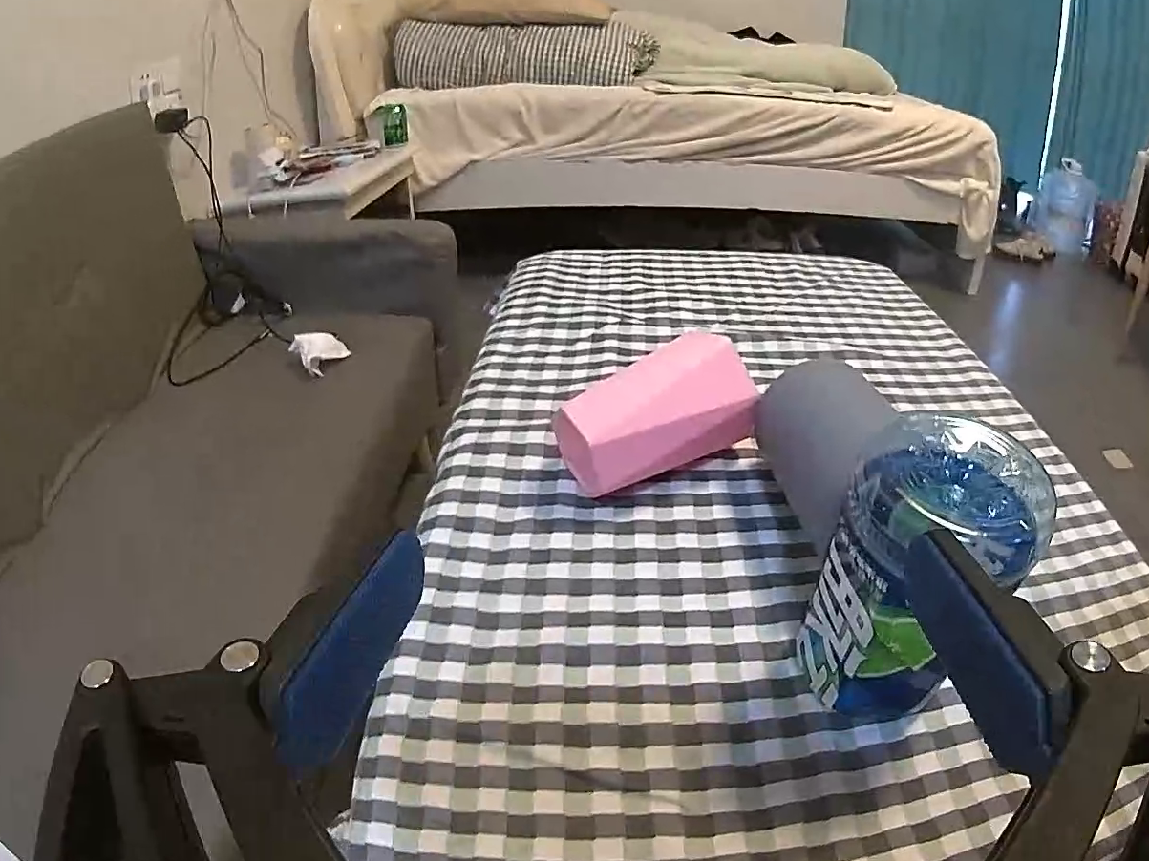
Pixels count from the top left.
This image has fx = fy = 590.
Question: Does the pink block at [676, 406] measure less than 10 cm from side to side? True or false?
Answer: true

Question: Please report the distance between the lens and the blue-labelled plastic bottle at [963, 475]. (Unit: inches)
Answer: 6.5 in

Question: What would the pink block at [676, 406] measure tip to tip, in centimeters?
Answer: 10.5 cm

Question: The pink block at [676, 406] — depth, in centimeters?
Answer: 29.1 cm

